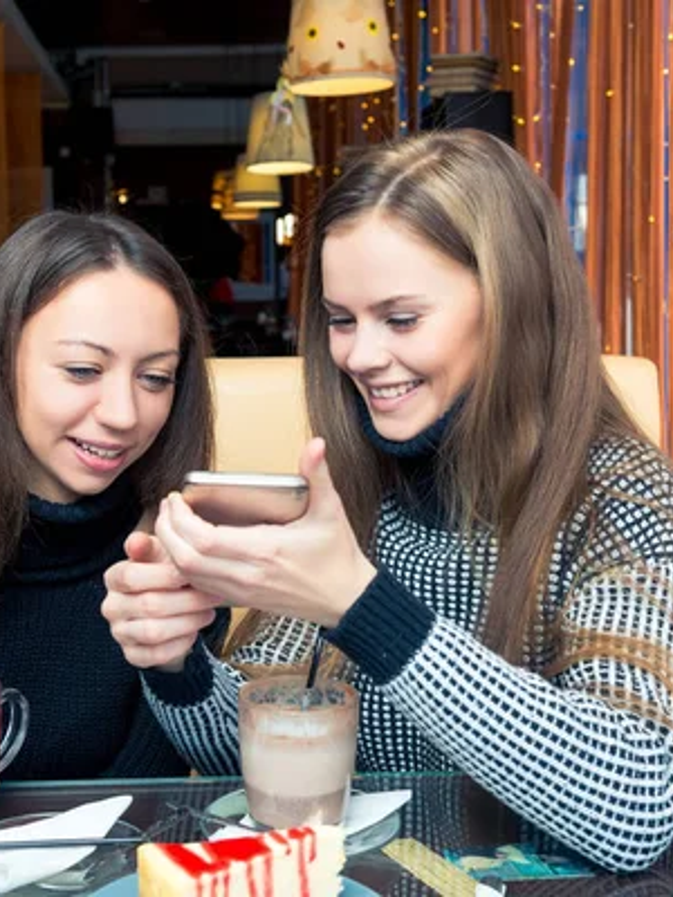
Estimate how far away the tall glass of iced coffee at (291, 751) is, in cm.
109.2
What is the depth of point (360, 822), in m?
1.137
